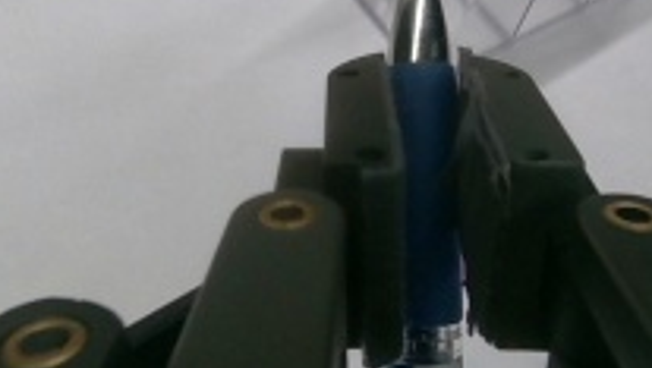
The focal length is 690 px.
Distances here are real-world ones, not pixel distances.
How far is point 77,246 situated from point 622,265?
18.0cm

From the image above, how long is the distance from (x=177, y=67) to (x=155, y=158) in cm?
3.8

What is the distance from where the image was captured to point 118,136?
232 millimetres

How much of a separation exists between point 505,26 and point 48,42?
166 mm

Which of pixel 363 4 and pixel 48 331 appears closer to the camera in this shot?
pixel 48 331

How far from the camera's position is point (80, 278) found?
0.208m

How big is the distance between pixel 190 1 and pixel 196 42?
0.066 ft

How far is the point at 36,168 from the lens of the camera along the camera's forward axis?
0.224m

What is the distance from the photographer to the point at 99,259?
21.1cm

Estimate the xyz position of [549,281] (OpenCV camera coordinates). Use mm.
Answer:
(27, 12, 80)

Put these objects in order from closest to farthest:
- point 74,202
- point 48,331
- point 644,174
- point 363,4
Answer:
point 48,331 < point 74,202 < point 644,174 < point 363,4

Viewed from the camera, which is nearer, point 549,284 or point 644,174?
point 549,284

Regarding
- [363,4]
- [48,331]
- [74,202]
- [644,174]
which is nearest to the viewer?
[48,331]

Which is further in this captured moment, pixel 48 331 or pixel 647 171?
pixel 647 171

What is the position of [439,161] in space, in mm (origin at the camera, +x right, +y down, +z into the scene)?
(17, -3, 101)

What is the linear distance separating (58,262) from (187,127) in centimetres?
6.0

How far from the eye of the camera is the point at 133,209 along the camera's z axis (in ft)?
0.723

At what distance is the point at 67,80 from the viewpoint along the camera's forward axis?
0.241 m

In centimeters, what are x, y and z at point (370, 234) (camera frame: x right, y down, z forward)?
(0.5, 0.6, 7.9)

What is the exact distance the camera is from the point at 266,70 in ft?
0.823

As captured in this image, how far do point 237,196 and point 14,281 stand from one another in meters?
0.070

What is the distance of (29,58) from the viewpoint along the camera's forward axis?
24.4cm

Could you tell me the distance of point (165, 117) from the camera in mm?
237
